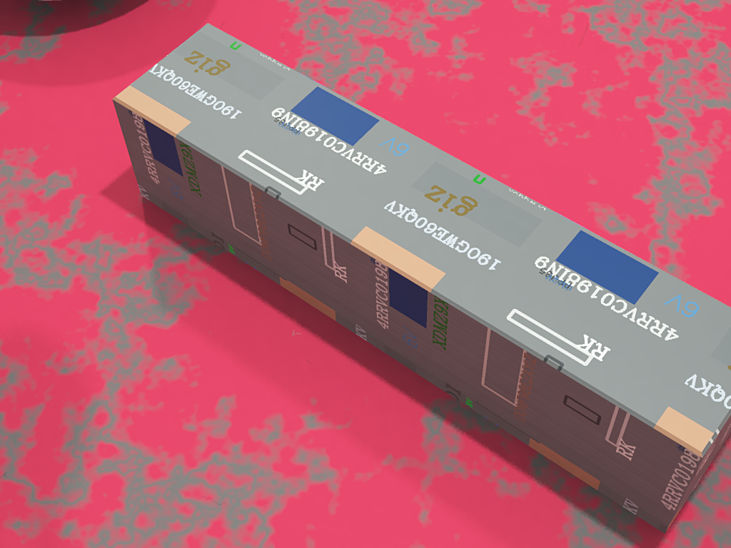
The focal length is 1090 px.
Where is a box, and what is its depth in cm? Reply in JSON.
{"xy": [441, 268], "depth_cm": 28.9}
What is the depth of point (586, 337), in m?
0.276
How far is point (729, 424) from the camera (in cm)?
27.8
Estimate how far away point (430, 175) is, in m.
0.309
